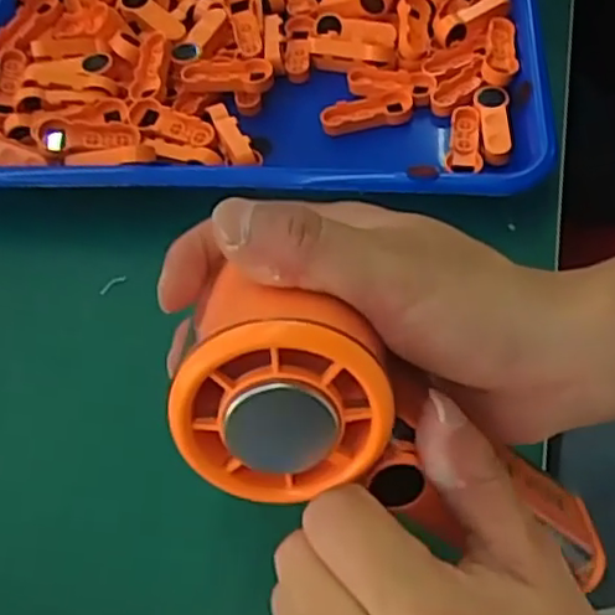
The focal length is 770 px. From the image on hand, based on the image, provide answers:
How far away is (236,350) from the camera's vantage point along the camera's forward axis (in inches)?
7.45

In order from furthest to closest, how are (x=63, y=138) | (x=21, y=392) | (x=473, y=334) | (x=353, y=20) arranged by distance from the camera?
1. (x=353, y=20)
2. (x=63, y=138)
3. (x=21, y=392)
4. (x=473, y=334)

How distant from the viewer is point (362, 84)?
1.388 feet

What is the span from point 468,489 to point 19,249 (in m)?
0.29

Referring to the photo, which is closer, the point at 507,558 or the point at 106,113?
the point at 507,558

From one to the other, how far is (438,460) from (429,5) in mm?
327

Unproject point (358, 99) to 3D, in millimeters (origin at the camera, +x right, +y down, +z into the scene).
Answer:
(28, -115, 417)

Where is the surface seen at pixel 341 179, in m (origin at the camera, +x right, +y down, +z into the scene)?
(0.016, -0.062, 0.366)

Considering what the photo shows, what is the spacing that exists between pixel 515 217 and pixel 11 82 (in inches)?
11.27

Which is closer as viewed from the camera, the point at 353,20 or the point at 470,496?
the point at 470,496

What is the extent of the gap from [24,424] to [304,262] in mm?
204

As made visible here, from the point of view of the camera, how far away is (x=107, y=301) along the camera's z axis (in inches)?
14.71

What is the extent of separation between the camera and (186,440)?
204 mm

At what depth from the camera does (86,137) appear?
39.9 cm

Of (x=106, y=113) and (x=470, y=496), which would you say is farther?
(x=106, y=113)

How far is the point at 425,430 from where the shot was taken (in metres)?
0.21

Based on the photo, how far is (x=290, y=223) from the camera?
0.20 m

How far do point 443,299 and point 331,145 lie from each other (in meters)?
0.23

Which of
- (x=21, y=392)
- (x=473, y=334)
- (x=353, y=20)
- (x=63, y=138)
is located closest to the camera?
(x=473, y=334)

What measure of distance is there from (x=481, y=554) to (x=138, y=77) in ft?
1.04

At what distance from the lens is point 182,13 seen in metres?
0.45

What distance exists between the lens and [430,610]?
0.18 meters

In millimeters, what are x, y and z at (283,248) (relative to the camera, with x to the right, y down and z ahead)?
(-6, -15, 196)
